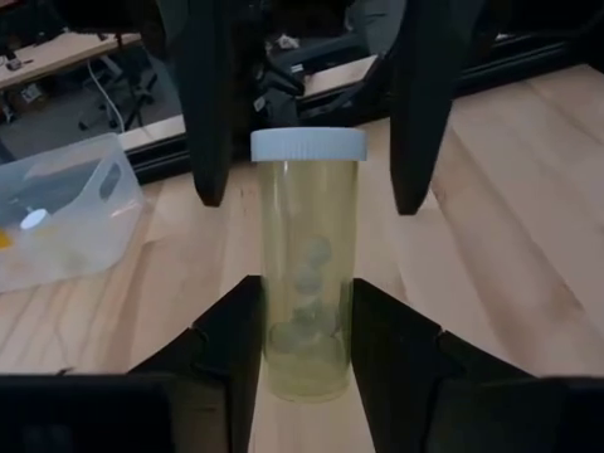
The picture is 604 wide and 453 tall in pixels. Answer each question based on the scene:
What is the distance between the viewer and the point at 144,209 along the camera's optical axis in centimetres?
44.8

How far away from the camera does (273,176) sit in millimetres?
93

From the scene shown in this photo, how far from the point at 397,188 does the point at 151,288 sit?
0.303 metres

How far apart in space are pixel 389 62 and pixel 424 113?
38.9cm

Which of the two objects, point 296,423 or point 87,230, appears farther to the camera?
point 87,230

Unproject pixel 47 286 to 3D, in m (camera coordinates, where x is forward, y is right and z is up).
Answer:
(0.388, -0.256, -0.060)

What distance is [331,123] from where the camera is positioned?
18.37 inches

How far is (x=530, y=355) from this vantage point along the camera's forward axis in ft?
0.765

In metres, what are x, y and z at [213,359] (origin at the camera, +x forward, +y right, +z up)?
(0.063, -0.014, -0.021)

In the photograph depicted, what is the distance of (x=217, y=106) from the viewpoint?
0.303ft

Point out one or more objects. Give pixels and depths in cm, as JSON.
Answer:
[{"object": "pale translucent medicine bottle", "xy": [306, 252], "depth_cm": 9.3}]

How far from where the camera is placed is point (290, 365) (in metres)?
0.094

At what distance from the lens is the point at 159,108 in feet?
9.581

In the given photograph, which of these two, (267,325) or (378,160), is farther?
(378,160)

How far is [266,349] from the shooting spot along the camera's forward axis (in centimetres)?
9.9

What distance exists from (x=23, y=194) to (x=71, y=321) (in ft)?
0.702

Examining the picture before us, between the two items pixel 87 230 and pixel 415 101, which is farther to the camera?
pixel 87 230

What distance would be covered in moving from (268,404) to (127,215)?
0.259 metres
